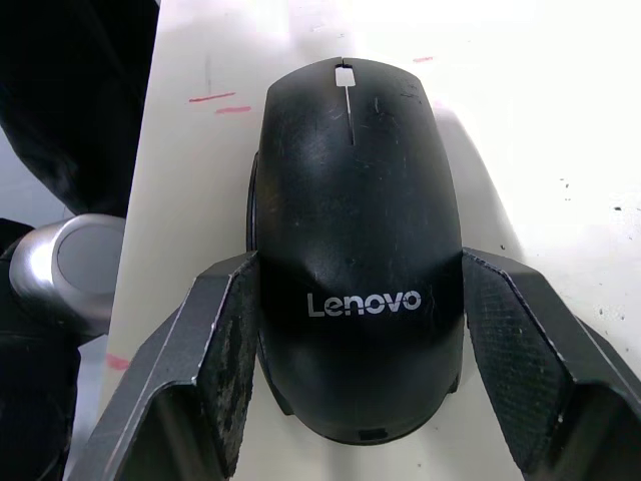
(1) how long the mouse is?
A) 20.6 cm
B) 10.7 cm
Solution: B) 10.7 cm
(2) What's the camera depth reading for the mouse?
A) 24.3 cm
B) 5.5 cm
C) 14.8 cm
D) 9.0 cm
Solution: D) 9.0 cm
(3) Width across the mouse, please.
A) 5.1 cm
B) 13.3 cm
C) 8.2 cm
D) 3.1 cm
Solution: A) 5.1 cm
